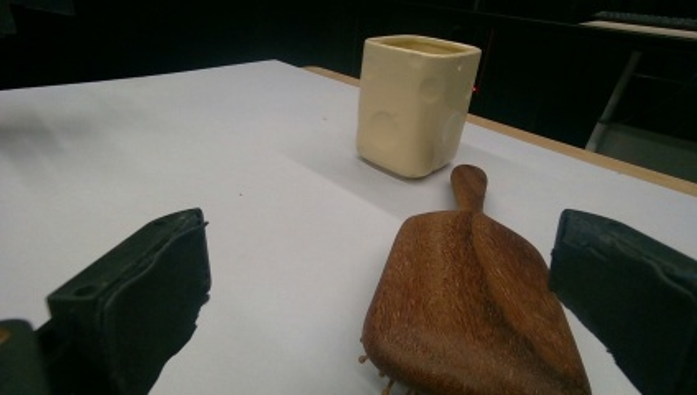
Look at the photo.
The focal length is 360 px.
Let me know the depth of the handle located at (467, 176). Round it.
roughly 29 cm
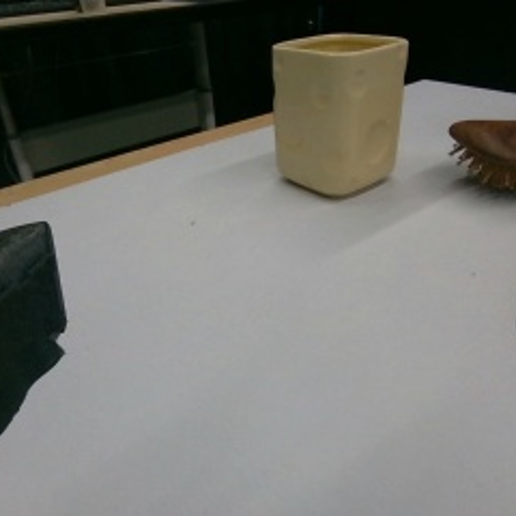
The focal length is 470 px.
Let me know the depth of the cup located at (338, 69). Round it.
roughly 32 cm
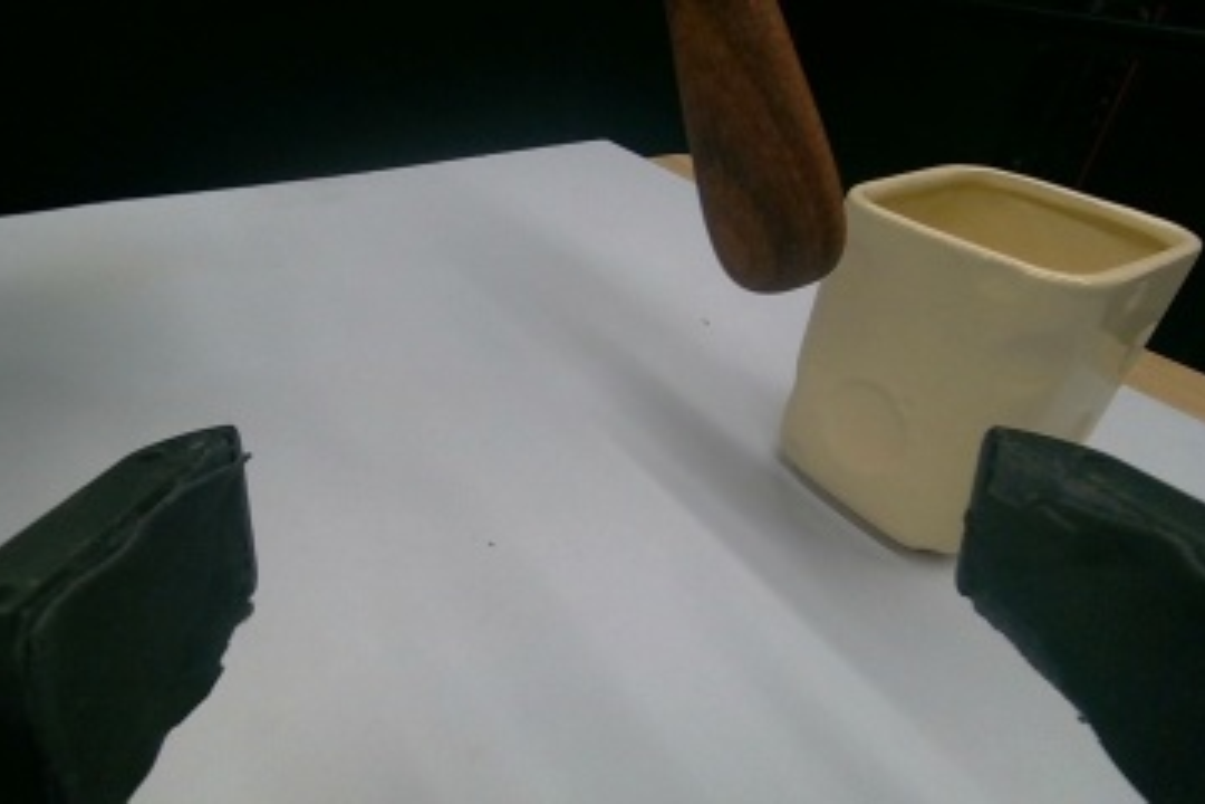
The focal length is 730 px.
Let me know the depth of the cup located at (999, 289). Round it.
roughly 19 cm
